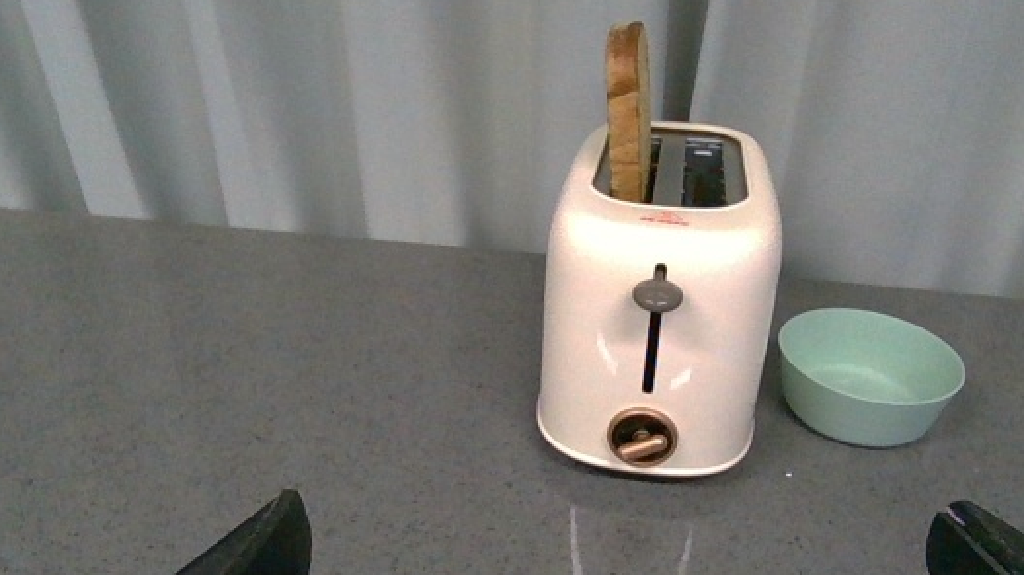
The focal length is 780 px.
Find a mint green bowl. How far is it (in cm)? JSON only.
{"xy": [870, 379], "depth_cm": 56.9}
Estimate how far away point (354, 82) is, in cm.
68.9
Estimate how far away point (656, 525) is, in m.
0.44
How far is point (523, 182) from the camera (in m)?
0.73
